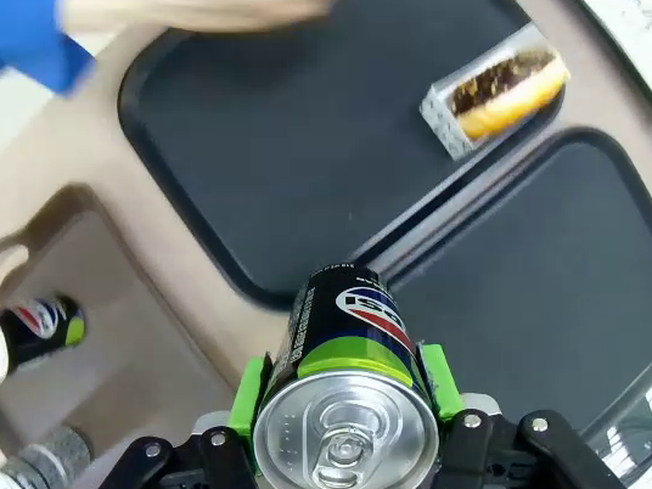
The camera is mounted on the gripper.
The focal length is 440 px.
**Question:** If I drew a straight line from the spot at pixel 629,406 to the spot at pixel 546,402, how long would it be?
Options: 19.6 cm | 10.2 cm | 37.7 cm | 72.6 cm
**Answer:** 10.2 cm

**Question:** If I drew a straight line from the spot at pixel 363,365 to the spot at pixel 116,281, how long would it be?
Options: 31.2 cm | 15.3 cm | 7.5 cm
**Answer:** 31.2 cm

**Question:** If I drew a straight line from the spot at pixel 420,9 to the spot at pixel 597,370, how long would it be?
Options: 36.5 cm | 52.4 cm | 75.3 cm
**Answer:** 36.5 cm

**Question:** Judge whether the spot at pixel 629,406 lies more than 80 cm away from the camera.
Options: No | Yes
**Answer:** No

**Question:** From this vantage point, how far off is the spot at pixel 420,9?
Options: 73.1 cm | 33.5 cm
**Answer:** 33.5 cm

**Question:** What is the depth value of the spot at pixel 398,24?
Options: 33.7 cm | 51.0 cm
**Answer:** 33.7 cm

